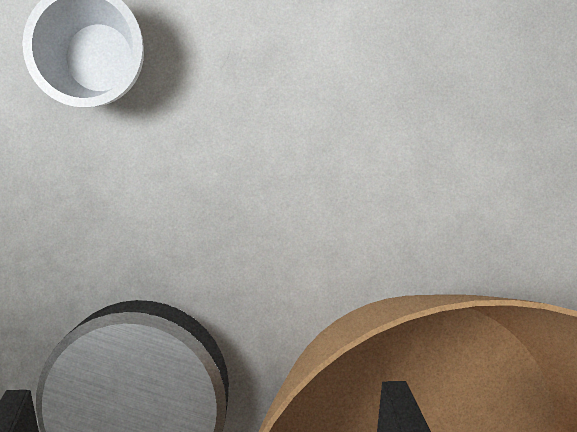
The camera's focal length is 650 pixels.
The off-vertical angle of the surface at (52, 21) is 10°.
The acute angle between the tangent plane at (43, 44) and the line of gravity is 10°.
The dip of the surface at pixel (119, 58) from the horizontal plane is 0°.
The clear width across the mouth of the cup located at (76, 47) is 4.2 cm.
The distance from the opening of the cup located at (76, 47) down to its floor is 2.8 cm.
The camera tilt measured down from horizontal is 85°.
